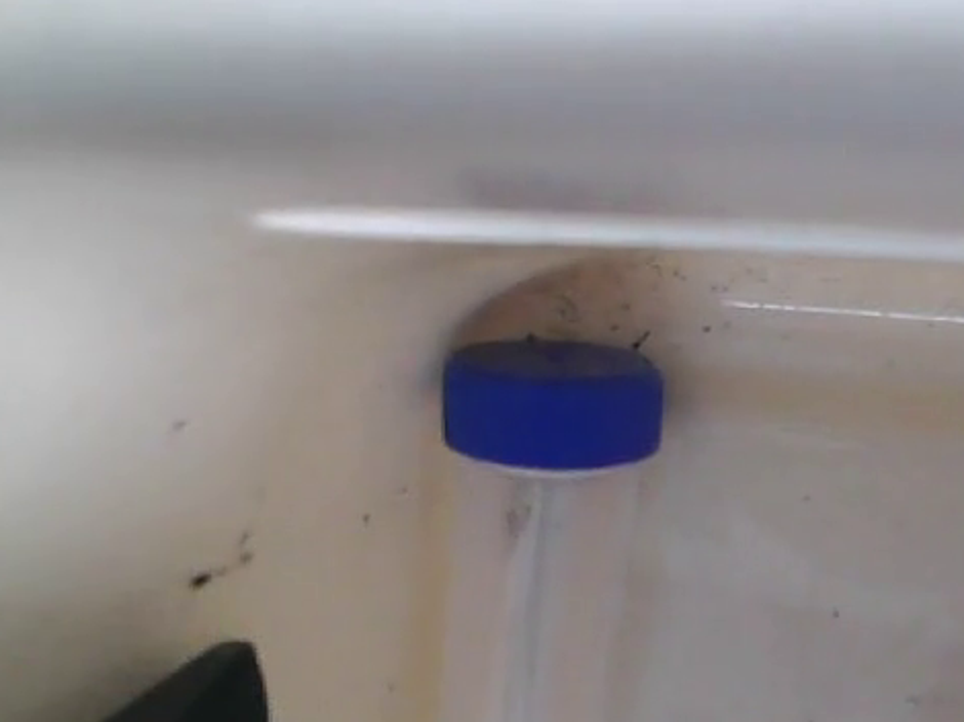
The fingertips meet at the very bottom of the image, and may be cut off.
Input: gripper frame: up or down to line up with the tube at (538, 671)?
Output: down
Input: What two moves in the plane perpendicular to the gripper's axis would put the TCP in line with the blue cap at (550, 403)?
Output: 1.0 cm to the left; 2.8 cm up
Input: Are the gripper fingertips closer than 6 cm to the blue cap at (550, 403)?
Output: yes
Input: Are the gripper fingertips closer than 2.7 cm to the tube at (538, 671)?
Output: no
